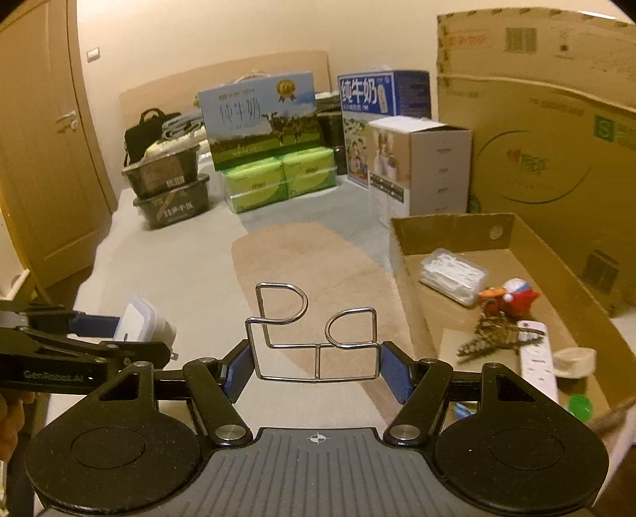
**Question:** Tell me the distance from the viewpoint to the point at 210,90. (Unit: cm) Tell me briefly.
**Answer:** The camera sees the point at 210,90 at a depth of 52.6 centimeters.

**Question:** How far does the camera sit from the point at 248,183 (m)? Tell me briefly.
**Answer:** The point at 248,183 sits 0.612 meters from the camera.

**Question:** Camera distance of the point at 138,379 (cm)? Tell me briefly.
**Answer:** Along the camera's viewing axis, the point at 138,379 is 7.4 centimeters out.

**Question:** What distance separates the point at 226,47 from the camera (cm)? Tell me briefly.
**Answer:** The point at 226,47 has a depth from the camera of 131.1 centimeters.

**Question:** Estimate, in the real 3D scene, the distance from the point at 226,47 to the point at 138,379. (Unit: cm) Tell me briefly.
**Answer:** Going straight from the point at 226,47 to the point at 138,379 covers 191.1 centimeters.

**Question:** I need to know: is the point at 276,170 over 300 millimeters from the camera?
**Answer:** yep

